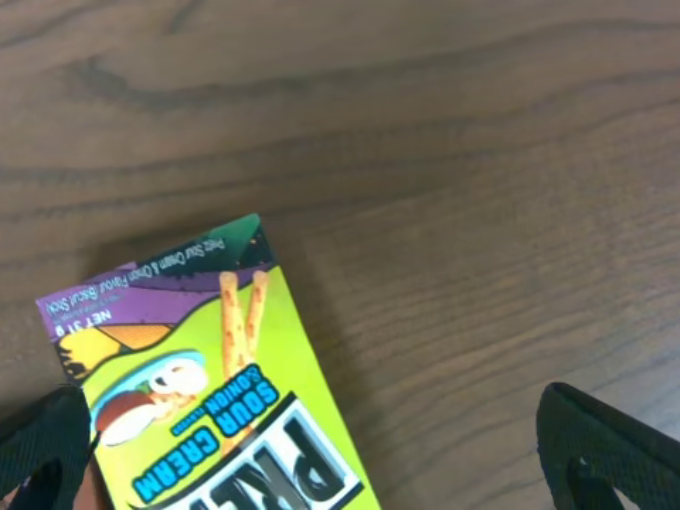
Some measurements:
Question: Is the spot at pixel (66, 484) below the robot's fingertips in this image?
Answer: Yes.

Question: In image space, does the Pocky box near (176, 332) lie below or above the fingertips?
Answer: The Pocky box near (176, 332) appears above the fingertips in the picture.

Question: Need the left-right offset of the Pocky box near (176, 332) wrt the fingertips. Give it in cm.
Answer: The left/right displacement of the Pocky box near (176, 332) relative to the tool tip is 4.3 cm to the left.

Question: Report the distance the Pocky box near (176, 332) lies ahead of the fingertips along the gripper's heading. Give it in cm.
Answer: Depth-wise, along the approach, the Pocky box near (176, 332) lies in front of the fingers by 5.5 cm.

